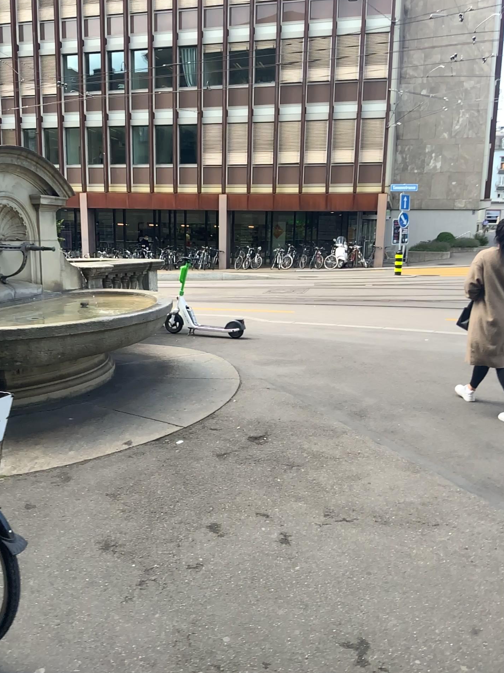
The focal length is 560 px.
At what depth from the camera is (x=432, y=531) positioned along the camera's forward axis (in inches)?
111

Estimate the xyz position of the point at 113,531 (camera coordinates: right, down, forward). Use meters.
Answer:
(-0.69, 0.97, 2.81)

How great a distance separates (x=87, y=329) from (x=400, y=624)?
316 cm

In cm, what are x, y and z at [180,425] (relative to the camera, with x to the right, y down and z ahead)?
(-55, 68, 428)

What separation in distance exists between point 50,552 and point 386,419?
2756mm

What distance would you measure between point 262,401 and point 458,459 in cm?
176

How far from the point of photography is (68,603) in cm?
227

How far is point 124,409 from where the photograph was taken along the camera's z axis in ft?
15.2

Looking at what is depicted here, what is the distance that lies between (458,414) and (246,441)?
184cm

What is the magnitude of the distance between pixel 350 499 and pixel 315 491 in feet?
0.68

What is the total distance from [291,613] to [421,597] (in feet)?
1.80

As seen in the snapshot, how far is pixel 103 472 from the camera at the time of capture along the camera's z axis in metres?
3.46

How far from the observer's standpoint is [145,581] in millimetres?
2410

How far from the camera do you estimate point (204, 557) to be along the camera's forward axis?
2.59 meters

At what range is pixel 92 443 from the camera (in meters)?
3.89

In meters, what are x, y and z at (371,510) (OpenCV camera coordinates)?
(0.64, 0.93, 3.04)

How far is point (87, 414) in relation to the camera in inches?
177

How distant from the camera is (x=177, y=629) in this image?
6.94 ft
